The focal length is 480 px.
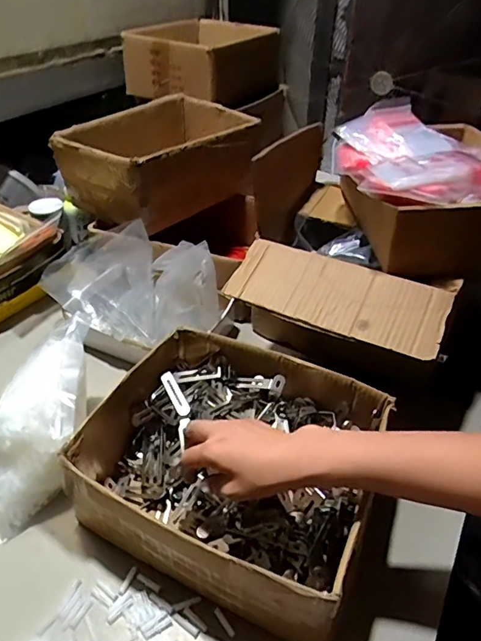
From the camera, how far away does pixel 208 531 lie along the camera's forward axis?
533 millimetres

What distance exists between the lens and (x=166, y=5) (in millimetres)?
1208

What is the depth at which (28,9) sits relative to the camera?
3.090 feet

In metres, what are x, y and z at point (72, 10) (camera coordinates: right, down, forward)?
(-0.350, -0.647, 0.994)

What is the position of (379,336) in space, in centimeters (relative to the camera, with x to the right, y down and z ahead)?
(17.4, 2.0, 59.7)

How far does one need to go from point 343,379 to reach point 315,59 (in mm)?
2003

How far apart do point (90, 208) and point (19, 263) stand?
6.70 inches

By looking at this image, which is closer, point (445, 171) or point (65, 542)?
point (65, 542)

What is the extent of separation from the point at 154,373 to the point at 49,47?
2.592 feet

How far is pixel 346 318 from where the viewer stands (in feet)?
2.055

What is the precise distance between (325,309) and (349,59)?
1.865 meters

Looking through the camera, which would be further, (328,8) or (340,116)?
(340,116)

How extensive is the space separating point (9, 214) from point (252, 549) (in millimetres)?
774

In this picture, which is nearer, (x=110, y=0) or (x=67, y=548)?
(x=67, y=548)

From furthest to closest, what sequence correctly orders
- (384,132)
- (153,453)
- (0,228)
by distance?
1. (0,228)
2. (384,132)
3. (153,453)

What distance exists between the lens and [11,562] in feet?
1.751

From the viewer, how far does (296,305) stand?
65.0 cm

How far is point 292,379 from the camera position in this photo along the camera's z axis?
63.4 cm

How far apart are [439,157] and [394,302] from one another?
209 mm

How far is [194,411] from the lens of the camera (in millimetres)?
628

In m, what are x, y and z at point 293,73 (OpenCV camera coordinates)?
(0.250, -1.167, 2.252)

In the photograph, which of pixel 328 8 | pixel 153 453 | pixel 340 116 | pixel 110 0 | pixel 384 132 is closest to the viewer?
pixel 153 453

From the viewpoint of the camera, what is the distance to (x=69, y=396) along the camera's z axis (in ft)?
1.693
